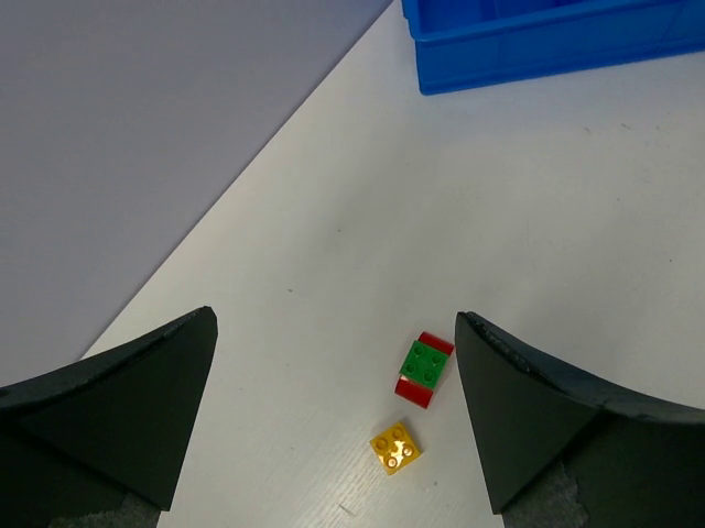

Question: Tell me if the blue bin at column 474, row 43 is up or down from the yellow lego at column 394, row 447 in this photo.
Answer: Up.

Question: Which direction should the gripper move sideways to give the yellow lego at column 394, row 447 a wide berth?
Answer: Left.

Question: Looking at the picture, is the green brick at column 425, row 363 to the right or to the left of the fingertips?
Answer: Right.

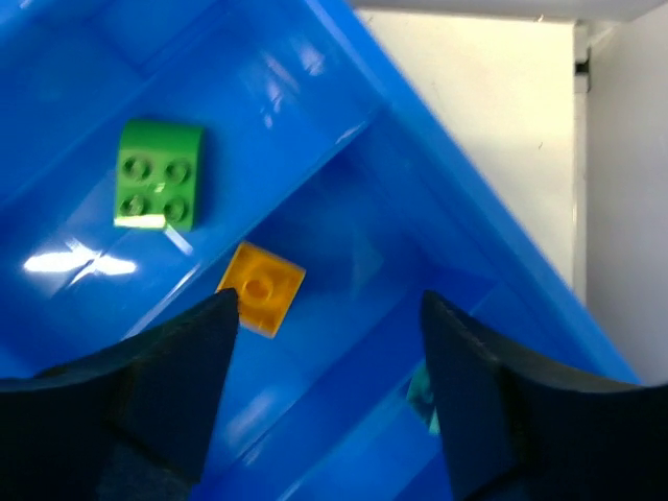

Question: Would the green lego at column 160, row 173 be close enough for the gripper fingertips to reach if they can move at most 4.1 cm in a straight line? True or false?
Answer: False.

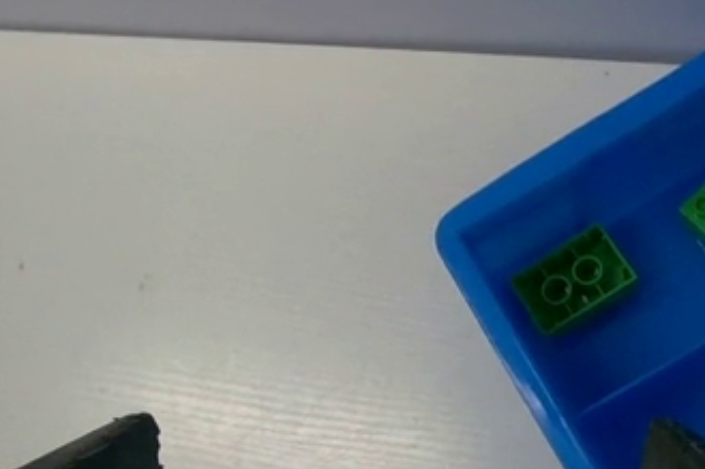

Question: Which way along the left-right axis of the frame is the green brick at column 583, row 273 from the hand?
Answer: Right.

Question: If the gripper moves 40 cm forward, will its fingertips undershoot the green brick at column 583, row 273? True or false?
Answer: False.

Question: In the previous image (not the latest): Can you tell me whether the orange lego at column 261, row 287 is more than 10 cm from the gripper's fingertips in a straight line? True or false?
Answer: False.

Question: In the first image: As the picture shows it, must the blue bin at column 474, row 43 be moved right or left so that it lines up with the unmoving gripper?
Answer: Left.

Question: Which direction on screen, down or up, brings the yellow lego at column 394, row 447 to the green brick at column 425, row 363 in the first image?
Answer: Up.

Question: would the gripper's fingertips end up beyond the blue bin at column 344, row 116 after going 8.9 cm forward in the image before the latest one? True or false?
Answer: True.

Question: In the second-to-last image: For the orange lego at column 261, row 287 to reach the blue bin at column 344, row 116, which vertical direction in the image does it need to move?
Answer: Up.

